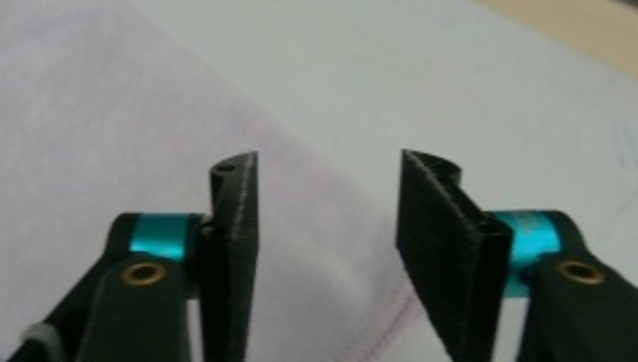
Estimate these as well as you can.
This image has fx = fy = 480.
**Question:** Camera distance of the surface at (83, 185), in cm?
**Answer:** It's 20.3 centimeters away.

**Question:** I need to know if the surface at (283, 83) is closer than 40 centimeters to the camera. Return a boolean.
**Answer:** True

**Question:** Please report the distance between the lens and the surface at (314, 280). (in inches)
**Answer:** Estimated at 7.1 inches.

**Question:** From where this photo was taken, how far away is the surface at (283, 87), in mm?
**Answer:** Its depth is about 232 millimeters.

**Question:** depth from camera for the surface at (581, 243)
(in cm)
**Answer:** It's 8.1 centimeters away.

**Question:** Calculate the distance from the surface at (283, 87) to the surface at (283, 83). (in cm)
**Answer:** About 0.3 centimeters.

